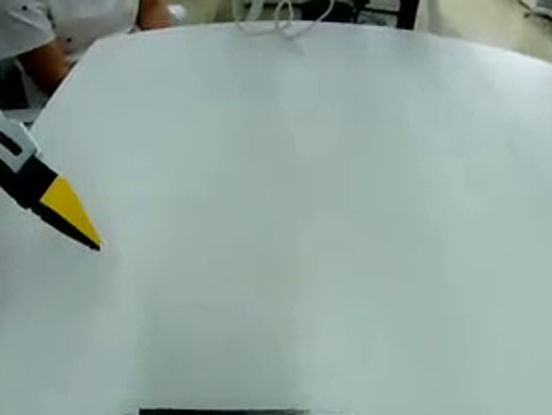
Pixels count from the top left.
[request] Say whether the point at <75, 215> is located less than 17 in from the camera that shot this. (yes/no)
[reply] Yes.
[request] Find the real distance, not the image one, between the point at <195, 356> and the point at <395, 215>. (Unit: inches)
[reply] 7 in.
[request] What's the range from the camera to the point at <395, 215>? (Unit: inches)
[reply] 11 in.
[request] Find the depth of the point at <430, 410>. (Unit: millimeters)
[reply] 188 mm.
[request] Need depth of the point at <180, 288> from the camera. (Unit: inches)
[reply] 10 in.
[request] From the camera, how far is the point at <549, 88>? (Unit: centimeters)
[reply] 45 cm.
